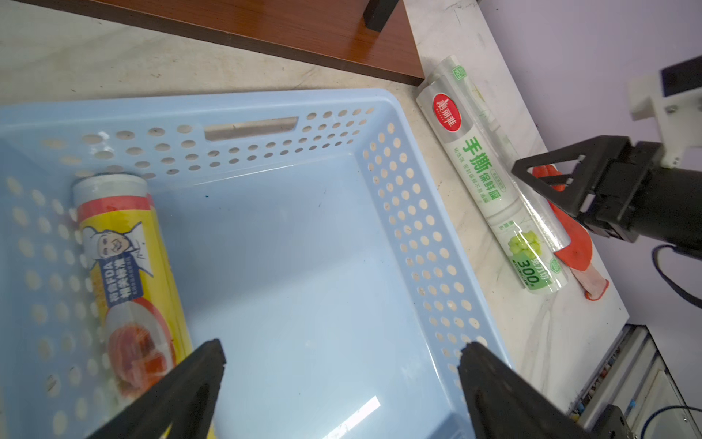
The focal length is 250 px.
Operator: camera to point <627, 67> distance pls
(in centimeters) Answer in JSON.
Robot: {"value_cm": 42.3}
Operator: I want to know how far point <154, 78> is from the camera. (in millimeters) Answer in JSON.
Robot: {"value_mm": 224}
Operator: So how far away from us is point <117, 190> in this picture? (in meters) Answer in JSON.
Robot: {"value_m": 0.157}
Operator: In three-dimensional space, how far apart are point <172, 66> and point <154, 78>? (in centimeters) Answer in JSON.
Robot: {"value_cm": 2.1}
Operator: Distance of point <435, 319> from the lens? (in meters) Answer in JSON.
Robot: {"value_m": 0.243}
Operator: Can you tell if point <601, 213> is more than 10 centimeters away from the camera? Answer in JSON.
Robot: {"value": true}
